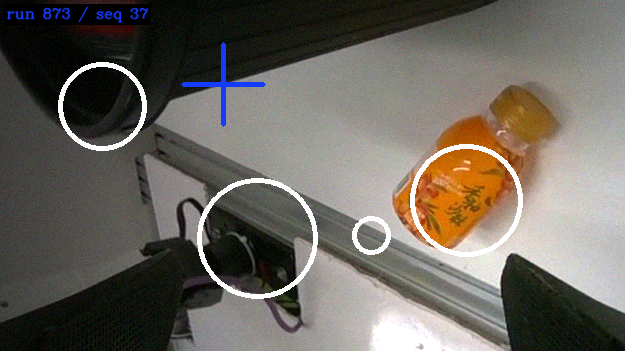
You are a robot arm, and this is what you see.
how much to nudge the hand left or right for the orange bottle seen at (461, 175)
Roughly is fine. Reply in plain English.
From here, 7 centimeters to the right.
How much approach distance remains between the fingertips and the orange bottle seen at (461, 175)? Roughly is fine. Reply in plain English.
Looks like 15 centimeters.
